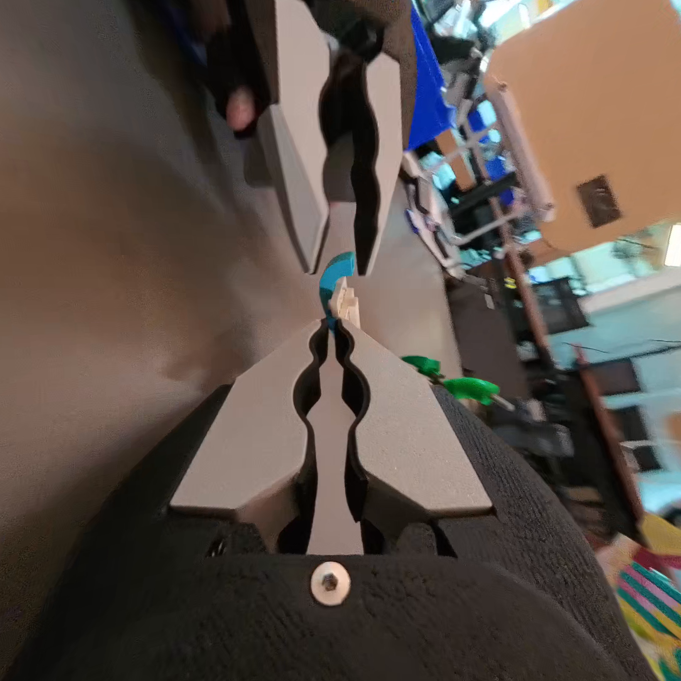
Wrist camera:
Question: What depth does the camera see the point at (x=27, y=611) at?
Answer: about 77 mm

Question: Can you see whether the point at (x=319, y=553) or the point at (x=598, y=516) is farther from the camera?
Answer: the point at (x=598, y=516)

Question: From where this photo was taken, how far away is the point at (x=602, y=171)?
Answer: about 499 mm

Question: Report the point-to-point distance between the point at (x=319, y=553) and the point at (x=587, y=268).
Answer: about 4793 mm

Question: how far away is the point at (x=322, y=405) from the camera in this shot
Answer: about 198 mm

